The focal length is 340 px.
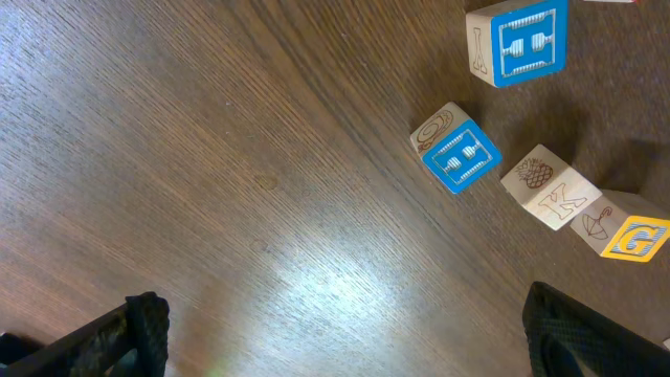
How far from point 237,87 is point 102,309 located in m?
0.218

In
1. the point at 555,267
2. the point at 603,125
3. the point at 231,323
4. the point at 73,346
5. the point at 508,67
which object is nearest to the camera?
the point at 73,346

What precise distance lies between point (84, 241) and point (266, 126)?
0.157m

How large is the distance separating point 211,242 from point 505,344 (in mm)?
252

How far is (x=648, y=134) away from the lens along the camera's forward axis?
192 millimetres

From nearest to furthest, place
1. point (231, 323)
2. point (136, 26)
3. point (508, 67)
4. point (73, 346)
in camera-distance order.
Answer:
point (73, 346), point (508, 67), point (136, 26), point (231, 323)

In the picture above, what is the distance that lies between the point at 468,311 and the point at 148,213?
24.4 centimetres

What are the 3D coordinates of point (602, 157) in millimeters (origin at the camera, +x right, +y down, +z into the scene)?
(158, -19, 199)

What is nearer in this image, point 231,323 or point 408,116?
point 408,116

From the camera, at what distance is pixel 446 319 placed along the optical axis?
10.64 inches

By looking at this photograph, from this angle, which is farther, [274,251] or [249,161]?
[274,251]

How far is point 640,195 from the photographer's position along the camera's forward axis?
211mm

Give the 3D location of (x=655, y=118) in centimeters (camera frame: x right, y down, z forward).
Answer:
(17.8, -3.9, 18.7)

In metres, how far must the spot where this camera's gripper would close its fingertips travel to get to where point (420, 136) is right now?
0.114

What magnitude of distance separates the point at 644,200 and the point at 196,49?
0.882ft

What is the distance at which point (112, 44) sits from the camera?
169mm

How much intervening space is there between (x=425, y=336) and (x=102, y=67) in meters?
0.290

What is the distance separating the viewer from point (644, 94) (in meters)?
0.181

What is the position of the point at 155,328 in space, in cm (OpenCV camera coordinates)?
(-4.4, 3.4, 8.3)

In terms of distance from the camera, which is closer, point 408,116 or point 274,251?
point 408,116

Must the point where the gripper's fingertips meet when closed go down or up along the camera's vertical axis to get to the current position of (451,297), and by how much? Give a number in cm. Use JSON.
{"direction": "down", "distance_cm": 4.9}

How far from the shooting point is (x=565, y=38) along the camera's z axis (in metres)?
0.139

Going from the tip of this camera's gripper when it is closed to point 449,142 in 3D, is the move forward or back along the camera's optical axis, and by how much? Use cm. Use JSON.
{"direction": "forward", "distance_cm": 6.6}

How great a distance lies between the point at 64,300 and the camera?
26.1cm

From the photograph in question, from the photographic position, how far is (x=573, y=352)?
0.068 m

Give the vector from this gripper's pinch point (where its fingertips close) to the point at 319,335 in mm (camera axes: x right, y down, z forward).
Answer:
(-12, 87, 185)

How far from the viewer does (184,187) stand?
210 millimetres
